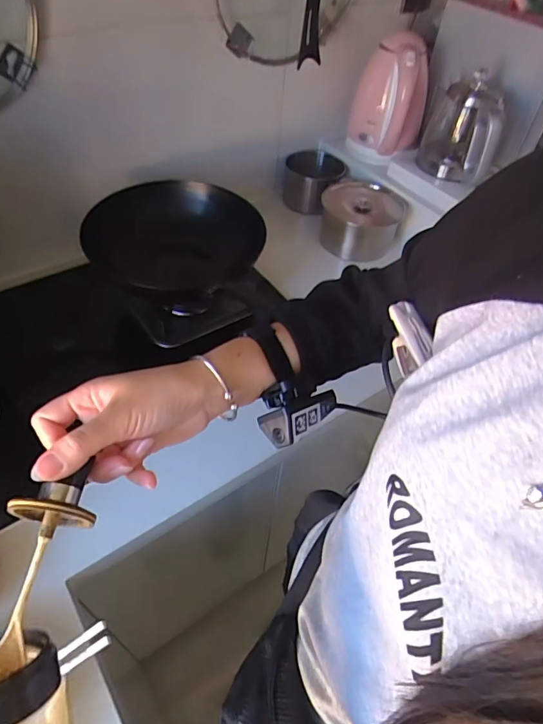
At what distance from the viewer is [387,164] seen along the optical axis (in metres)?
1.071

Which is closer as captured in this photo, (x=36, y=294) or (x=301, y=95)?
(x=36, y=294)

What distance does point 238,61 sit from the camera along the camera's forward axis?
891 mm

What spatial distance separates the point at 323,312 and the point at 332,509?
0.662ft

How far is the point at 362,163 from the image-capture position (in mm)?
1126

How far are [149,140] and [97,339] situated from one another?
0.470 meters

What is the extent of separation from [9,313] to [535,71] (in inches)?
44.99

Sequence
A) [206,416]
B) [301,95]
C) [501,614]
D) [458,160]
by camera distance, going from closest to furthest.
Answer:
1. [501,614]
2. [206,416]
3. [458,160]
4. [301,95]

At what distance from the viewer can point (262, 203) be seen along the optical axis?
3.718 feet

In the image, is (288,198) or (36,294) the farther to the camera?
(288,198)

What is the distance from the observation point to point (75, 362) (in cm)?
103.5

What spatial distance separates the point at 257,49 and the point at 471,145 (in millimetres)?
467

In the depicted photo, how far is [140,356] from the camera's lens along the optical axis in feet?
3.671

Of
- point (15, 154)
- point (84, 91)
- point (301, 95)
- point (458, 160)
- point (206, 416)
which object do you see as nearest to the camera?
point (206, 416)

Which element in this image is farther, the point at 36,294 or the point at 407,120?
the point at 407,120

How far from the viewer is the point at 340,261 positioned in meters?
1.041

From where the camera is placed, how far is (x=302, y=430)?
0.357 metres

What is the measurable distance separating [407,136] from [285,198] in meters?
0.312

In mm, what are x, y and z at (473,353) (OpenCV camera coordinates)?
(111, -5, 251)

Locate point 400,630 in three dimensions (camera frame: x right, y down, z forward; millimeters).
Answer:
(64, 133, 227)

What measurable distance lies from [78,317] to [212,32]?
597 mm

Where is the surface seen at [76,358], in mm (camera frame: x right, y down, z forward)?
(-440, -8, 1031)

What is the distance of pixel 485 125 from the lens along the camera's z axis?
862 millimetres
